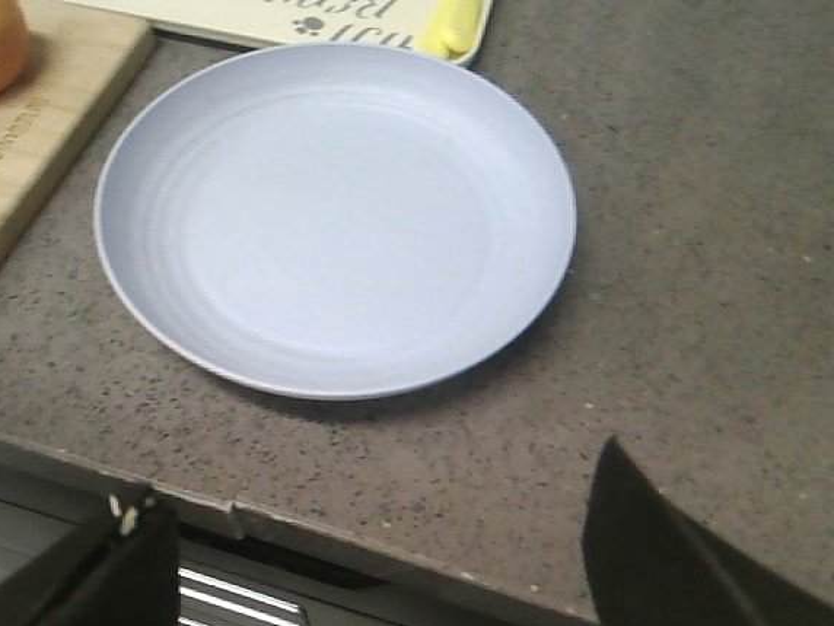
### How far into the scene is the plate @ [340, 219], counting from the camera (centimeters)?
37.1 cm

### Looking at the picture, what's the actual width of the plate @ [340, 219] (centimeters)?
22.3 cm

